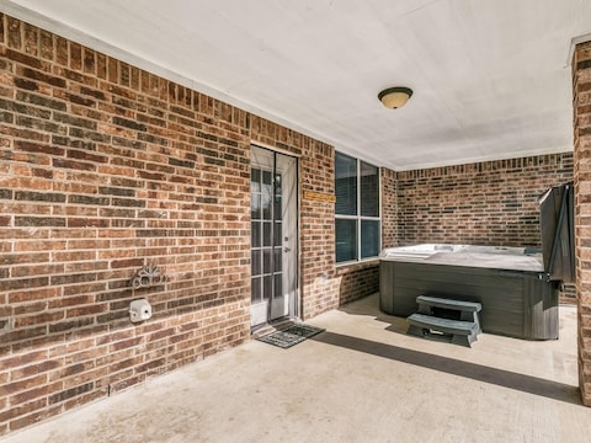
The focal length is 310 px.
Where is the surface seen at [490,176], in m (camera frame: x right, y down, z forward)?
(3.62, -0.83, 5.69)

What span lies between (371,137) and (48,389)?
433 centimetres

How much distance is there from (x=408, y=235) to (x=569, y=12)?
198 inches

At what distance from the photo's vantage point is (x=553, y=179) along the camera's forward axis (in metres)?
5.20

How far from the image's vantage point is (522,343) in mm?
3228

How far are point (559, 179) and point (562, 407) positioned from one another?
4.57m

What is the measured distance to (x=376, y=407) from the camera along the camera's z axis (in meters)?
2.13

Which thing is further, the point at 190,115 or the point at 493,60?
the point at 190,115

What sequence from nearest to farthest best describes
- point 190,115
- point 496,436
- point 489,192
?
point 496,436 < point 190,115 < point 489,192

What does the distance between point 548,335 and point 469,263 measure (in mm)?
1040

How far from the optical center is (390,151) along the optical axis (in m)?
5.35

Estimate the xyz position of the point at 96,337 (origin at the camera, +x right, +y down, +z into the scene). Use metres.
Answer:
(-1.42, 0.84, 2.32)

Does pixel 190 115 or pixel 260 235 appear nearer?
pixel 190 115

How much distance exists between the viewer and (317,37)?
2183mm

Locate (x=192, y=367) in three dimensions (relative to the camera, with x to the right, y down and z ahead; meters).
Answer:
(-0.91, 1.29, 2.83)

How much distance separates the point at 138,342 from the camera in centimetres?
254

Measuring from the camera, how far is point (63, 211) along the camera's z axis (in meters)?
2.17

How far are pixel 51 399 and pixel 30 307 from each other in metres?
0.62

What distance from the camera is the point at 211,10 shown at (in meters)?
1.93

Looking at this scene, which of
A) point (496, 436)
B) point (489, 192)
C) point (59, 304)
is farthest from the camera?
point (489, 192)

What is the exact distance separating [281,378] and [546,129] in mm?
4563

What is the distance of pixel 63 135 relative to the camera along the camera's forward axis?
2181mm

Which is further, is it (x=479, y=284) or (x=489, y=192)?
(x=489, y=192)
